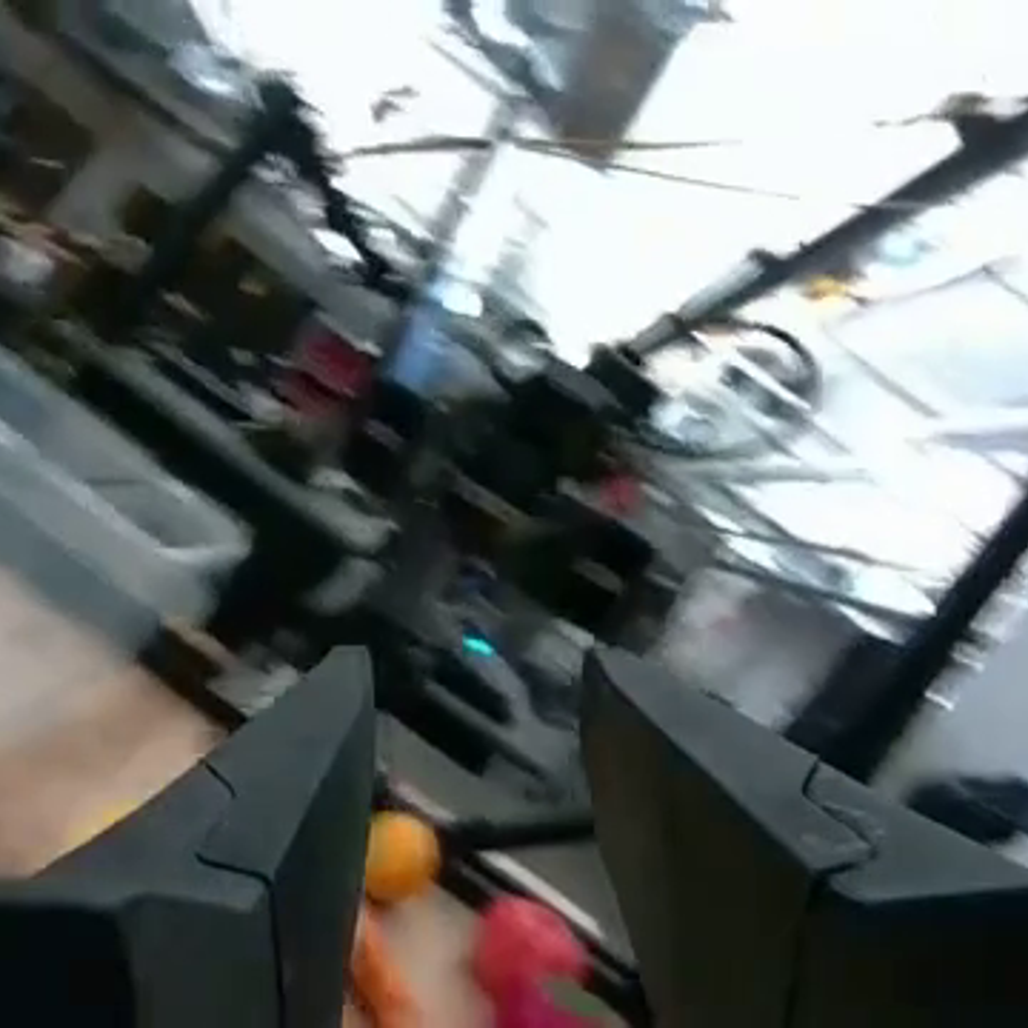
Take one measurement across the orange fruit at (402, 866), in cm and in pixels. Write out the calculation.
True span ≈ 5.8 cm
Edges: (402, 815), (402, 900)
Span in pixels = 900 - 815 = 85 px
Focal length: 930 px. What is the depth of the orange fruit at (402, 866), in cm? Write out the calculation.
Distance = focal length * true span / span in pixels = 930 * 5.8 / 85 = 63.5 cm
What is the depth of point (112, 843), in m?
0.063
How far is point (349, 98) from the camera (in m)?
4.334
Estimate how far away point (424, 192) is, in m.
4.402
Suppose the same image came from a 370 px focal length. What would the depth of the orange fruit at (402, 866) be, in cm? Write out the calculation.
Distance = focal length * true span / span in pixels = 370 * 5.8 / 85 = 25.2 cm
